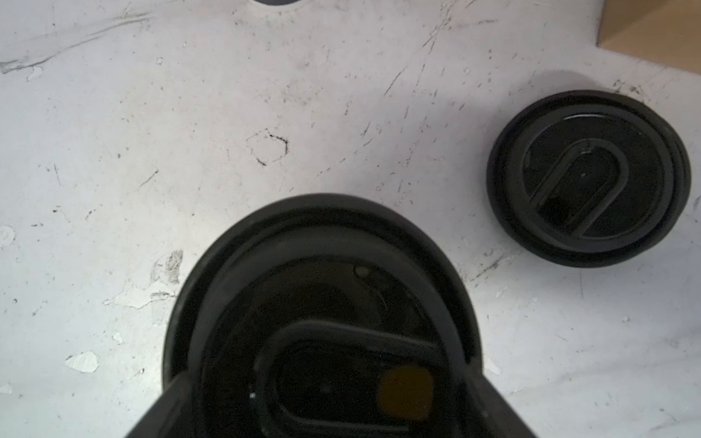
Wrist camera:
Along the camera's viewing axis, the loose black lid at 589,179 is 0.199 meters out.
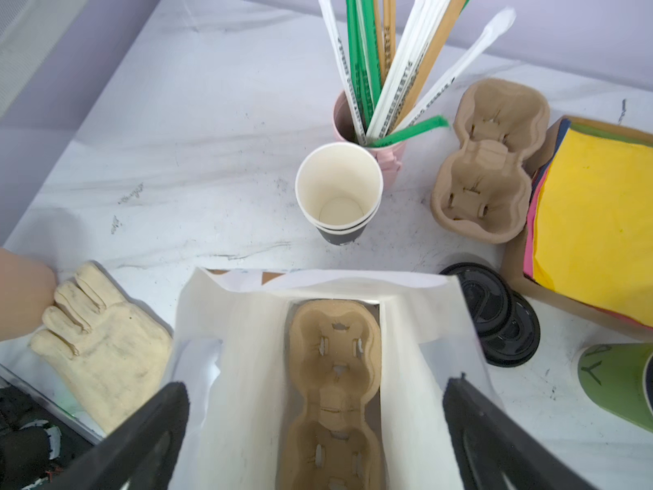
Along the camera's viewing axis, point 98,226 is 0.425 meters out.
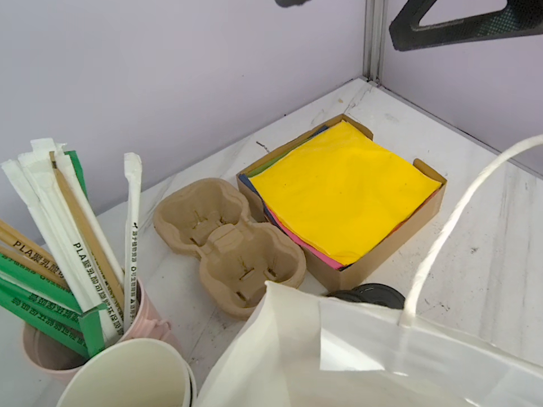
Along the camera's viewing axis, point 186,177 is 0.631 meters out.
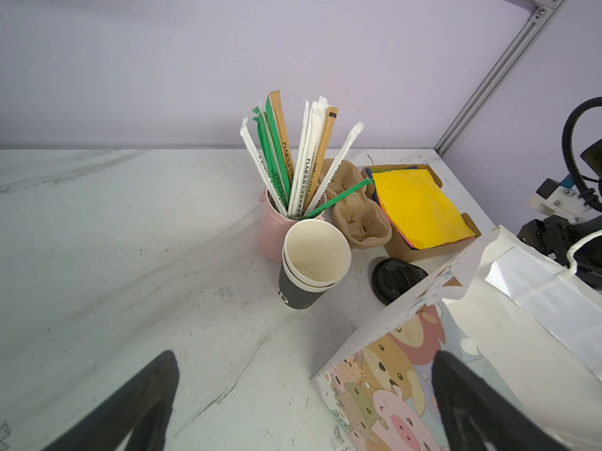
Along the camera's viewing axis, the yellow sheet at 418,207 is 0.541 meters out.
